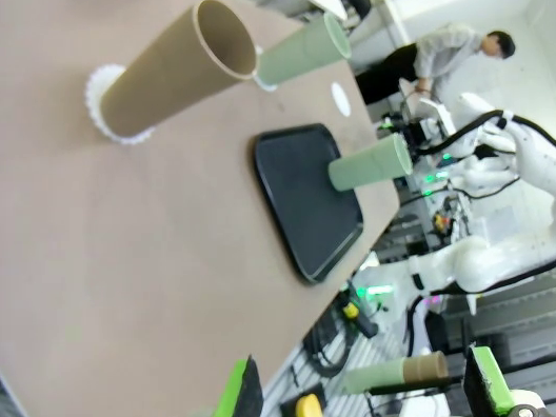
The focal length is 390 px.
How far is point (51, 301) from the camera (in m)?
0.252
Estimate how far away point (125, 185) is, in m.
0.353
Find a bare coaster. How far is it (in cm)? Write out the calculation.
Location: (342, 98)
Edges: (333, 82), (348, 116)
Size in the image = √((348 − 333)² + (116 − 82)²) = 37 px
Actual size ≈ 10.3 cm
Distance = focal length × actual size / size in the image = 390 × 10.3 / 37 = 108.6 cm
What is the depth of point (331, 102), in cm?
94.2
